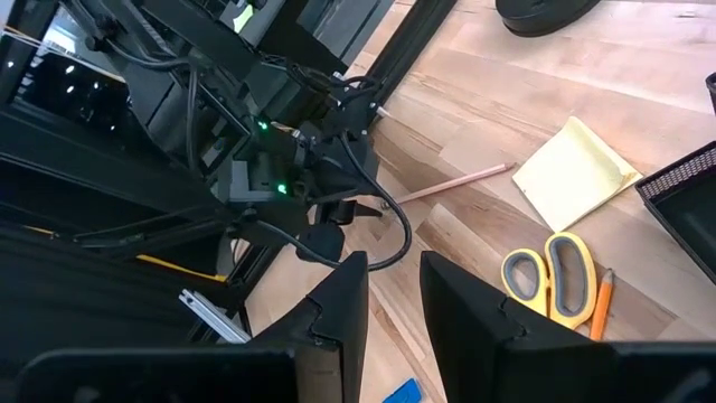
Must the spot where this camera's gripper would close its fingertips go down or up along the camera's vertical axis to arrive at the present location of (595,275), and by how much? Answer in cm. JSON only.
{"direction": "down", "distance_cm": 3.7}

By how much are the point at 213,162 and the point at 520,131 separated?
0.301 metres

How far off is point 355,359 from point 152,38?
0.347 meters

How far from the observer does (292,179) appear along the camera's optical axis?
30.4 cm

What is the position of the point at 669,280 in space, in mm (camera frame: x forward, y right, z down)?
(242, 206, 53)

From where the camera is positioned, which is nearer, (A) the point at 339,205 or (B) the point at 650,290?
(B) the point at 650,290

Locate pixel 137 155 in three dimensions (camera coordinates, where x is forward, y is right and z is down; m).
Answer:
(2.734, -1.729, -0.356)

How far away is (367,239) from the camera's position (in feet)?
1.568

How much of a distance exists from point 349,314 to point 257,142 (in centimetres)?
25.7

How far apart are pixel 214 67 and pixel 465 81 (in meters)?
0.302

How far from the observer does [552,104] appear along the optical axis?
0.360 metres

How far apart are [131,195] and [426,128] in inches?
104.10

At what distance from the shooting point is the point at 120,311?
20.98 inches

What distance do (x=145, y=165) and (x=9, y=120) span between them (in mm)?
795

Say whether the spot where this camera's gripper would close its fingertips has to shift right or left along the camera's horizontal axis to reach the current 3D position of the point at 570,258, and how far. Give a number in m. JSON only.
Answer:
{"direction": "right", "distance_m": 0.153}

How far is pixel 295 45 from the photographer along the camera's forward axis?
0.834 m

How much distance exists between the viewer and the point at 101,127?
271.9cm

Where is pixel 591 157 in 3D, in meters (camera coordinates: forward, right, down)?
(0.307, 0.193, -0.038)

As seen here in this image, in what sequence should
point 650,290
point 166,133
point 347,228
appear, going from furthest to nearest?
point 347,228
point 166,133
point 650,290

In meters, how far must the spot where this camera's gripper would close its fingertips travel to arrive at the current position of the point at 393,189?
0.372

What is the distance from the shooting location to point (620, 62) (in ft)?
1.072

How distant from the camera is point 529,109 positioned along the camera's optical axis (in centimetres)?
37.6

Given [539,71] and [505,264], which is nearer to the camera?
[505,264]

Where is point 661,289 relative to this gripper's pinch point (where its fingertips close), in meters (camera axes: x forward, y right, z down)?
(0.134, 0.191, 0.041)

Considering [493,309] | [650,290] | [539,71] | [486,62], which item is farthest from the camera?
[486,62]

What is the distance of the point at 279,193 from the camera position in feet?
0.950

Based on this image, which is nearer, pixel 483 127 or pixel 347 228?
pixel 483 127
